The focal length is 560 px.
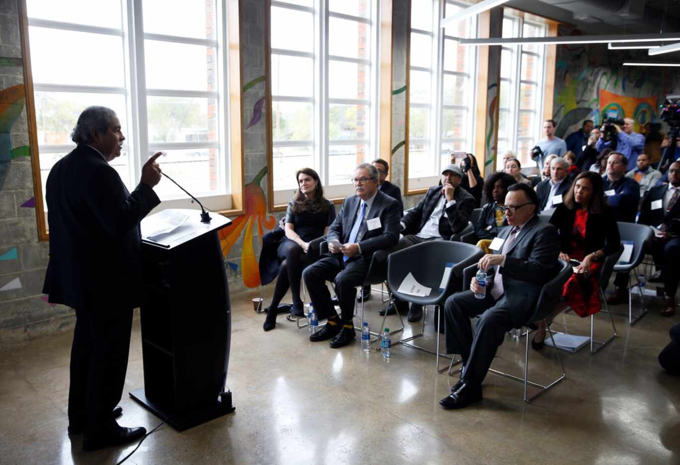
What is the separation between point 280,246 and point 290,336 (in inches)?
34.5

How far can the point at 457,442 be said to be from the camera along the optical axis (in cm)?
306

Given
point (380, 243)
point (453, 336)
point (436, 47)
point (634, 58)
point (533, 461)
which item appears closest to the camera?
point (533, 461)

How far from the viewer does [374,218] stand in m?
4.67

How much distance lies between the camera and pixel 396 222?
4691 millimetres

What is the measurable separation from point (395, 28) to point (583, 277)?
4.63 meters

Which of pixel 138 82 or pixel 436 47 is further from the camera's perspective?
pixel 436 47

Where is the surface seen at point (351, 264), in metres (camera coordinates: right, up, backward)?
(0.09, -0.26, -4.62)

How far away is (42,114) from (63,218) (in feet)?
8.27

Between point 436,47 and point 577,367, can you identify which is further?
point 436,47

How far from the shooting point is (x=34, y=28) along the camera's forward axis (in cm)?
467

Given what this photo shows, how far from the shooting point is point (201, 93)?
587 cm

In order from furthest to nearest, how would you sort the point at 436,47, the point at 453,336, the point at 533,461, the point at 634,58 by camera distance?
the point at 634,58
the point at 436,47
the point at 453,336
the point at 533,461

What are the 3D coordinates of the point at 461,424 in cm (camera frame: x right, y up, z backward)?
(70, -111, -326)

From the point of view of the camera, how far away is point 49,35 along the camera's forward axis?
4770mm

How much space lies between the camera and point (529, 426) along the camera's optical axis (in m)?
3.25

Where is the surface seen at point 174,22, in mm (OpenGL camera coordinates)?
(-1636, 2075, -5590)

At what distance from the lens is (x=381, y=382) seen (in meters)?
3.83

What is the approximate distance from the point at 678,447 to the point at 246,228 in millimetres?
4299

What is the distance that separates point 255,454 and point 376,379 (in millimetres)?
1182

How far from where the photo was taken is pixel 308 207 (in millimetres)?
5141

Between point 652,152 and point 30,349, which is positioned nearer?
point 30,349

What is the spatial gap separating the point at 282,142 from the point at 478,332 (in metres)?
3.86
